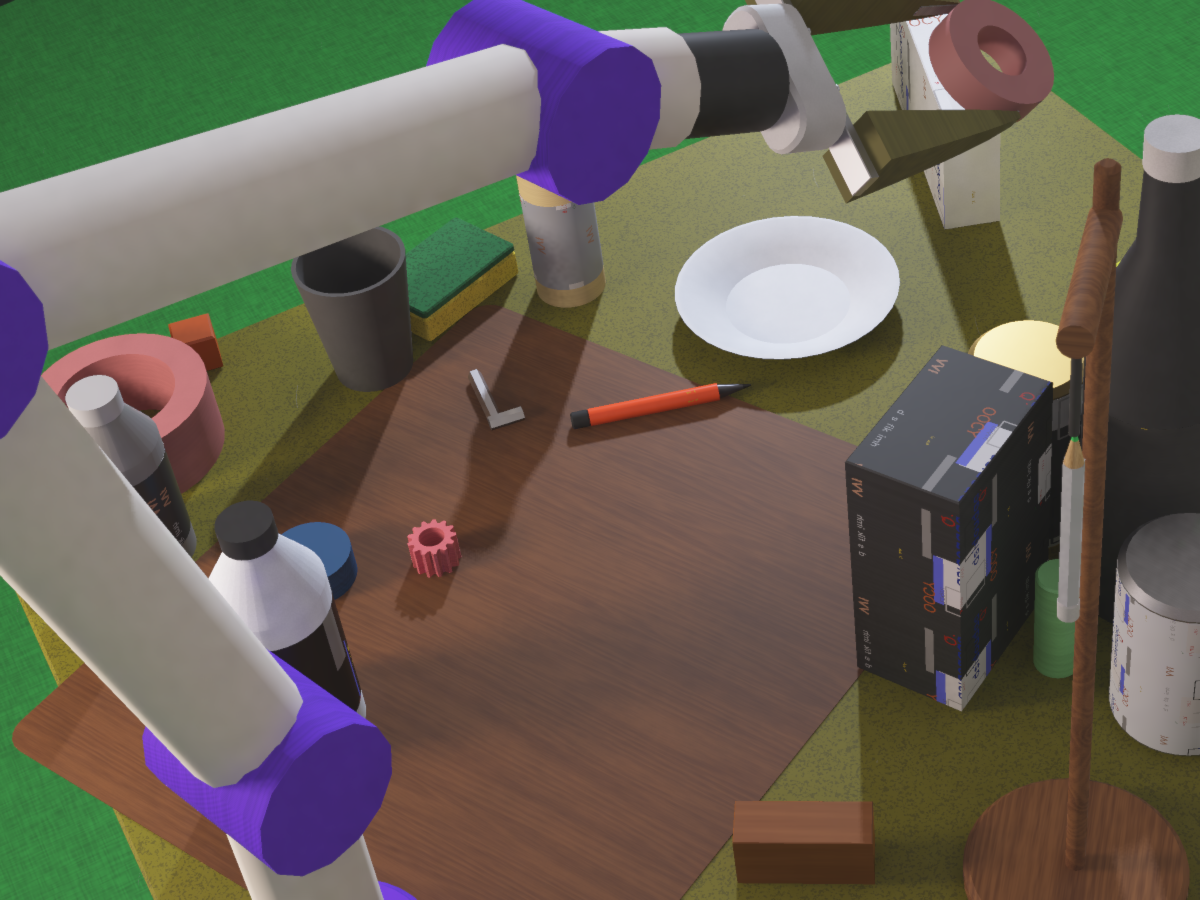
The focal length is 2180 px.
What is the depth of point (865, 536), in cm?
110.9
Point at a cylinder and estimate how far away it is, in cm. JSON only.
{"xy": [1049, 628], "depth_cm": 113.9}
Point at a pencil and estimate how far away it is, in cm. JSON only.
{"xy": [1071, 533], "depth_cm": 78.5}
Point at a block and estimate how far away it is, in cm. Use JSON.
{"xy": [199, 339], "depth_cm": 142.2}
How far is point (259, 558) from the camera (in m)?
1.10
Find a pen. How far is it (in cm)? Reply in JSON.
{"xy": [653, 404], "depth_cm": 134.9}
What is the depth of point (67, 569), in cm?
77.6
